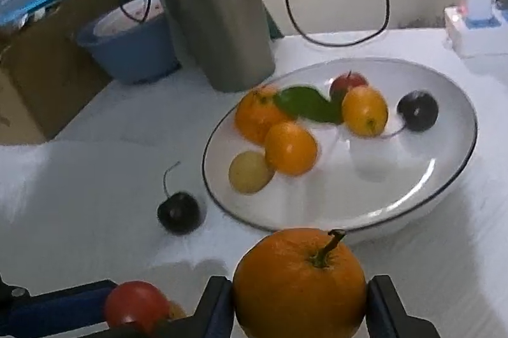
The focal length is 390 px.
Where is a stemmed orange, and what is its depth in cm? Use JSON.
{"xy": [300, 293], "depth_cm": 10.5}
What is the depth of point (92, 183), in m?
0.320
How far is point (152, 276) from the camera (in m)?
0.229
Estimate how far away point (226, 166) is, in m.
0.261
